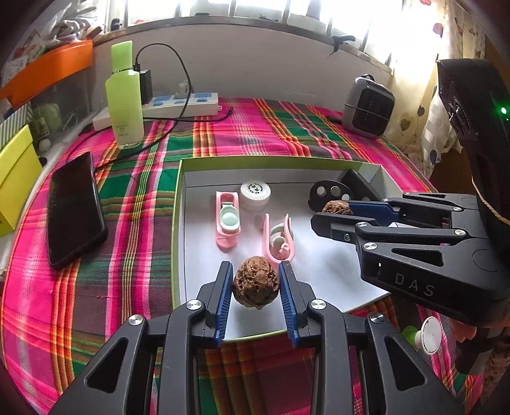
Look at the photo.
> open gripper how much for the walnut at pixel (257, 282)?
About 2.8 centimetres
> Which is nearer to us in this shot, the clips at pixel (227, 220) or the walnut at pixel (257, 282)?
The walnut
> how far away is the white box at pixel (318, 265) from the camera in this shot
About 15.2 centimetres
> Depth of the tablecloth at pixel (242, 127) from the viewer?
About 28.6 centimetres
